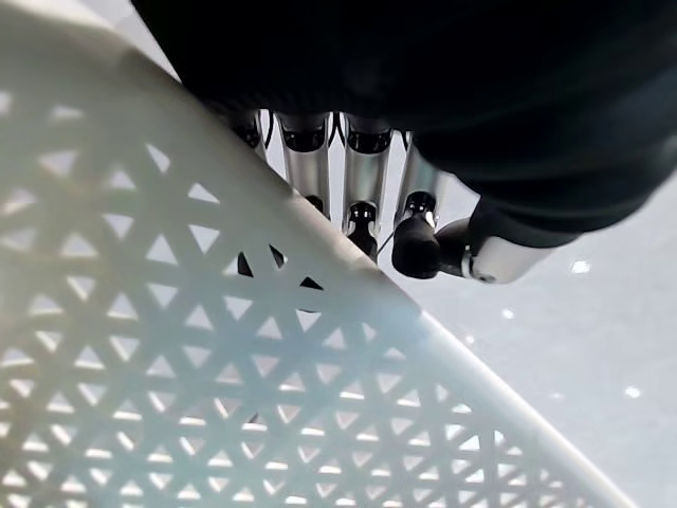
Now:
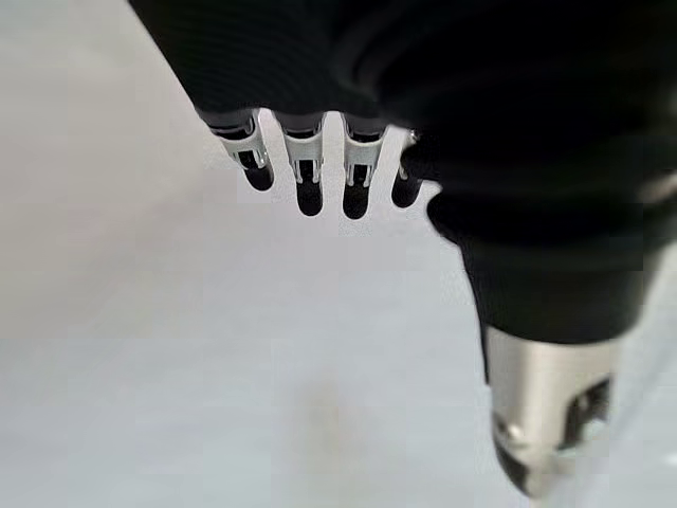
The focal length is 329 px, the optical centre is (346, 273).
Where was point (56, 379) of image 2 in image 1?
out of view
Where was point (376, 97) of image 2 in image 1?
on the gripper
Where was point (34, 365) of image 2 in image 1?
out of view
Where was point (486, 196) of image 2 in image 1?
on the gripper
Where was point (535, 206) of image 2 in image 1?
on the gripper
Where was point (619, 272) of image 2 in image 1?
on the gripper
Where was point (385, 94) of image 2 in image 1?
on the gripper
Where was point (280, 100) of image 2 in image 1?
on the gripper
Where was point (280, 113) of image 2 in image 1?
on the gripper
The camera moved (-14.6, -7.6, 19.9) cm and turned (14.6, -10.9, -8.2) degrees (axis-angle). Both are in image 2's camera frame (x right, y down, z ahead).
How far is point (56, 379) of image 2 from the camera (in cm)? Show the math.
Match in image 1: out of view, so can't triangulate
Depth ≈ 53.7 cm
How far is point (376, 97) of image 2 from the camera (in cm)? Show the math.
Match in image 1: it moves with the camera, so can't triangulate
Depth ≈ 6.4 cm
